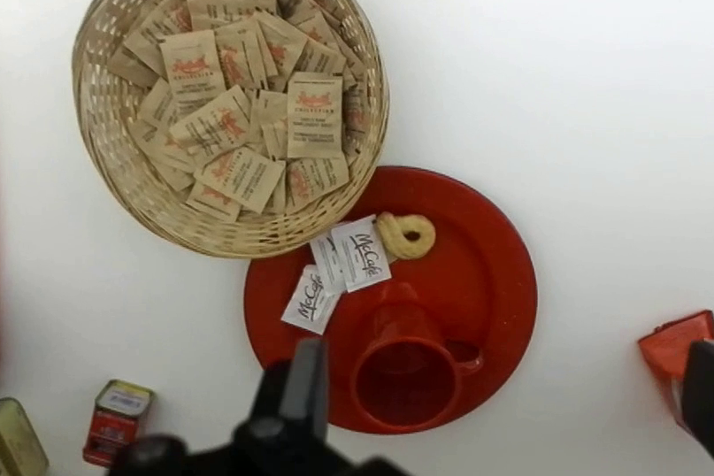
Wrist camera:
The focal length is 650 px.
Next: overall length of the packet at <314, 90>.
A. 6 cm
B. 10 cm
=> A
What's the actual width across the packet at <314, 90>?
A. 2 cm
B. 3 cm
C. 4 cm
=> C
I'd like to know the distance between the packet at <314, 90> and the wicker basket at <259, 236>.
A. 12 cm
B. 1 cm
C. 6 cm
D. 3 cm
=> A
